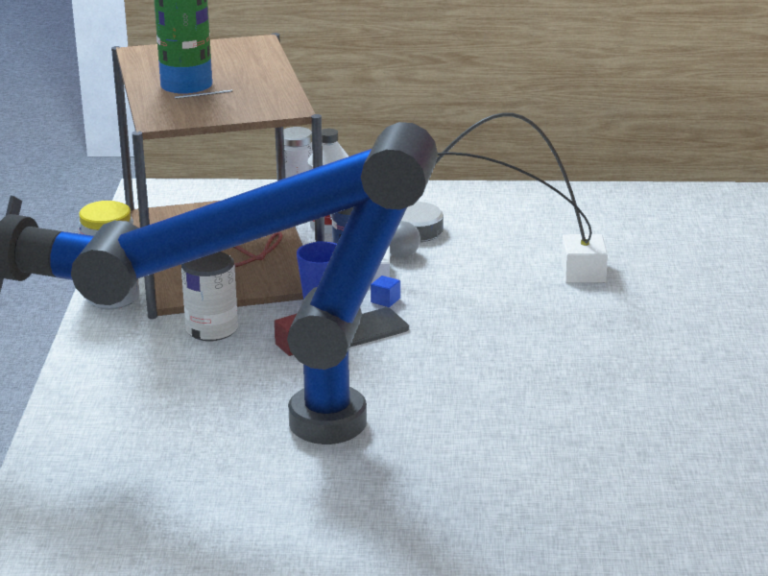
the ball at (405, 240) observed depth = 2.58 metres
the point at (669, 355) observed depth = 2.34 metres
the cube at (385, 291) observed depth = 2.46 metres
